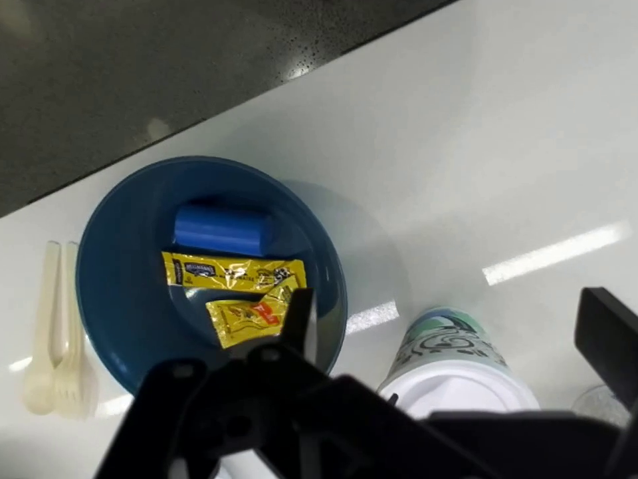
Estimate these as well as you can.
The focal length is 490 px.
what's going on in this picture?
a dark gripper is over a white table with a blue bowl holding yellow packets and a blue cylinder, next to a patterned cup and some pale plastic utensils.
Tell me whether the surface at column 267, row 269 is closer to the camera than the point at column 460, row 386. True or false?
false
How far are the point at column 460, row 386 and the surface at column 171, row 345 from each other?
22.2 centimetres
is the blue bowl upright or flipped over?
upright
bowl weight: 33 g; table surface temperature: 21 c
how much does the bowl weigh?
33 g
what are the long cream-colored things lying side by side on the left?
they're a plastic spoon and fork.
Compare the depth of the surface at column 132, row 382 and the surface at column 587, row 320; which is closer to the camera?
the surface at column 587, row 320
